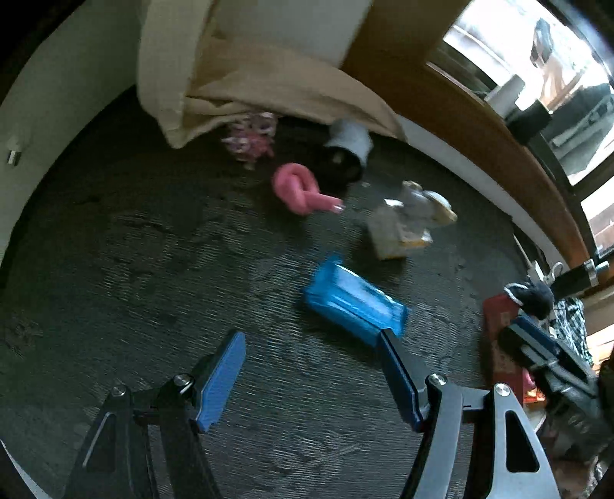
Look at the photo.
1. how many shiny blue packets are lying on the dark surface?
there's just one.
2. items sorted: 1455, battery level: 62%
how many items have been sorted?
1455 items have been sorted.
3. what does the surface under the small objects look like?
it's a dark, almost black surface with a textured pattern.
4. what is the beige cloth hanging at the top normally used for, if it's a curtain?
covering a window
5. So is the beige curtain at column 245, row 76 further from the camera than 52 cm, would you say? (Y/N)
N
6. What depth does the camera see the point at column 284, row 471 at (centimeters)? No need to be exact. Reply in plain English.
Relative to the camera, the point at column 284, row 471 sits at a depth of 14 cm.
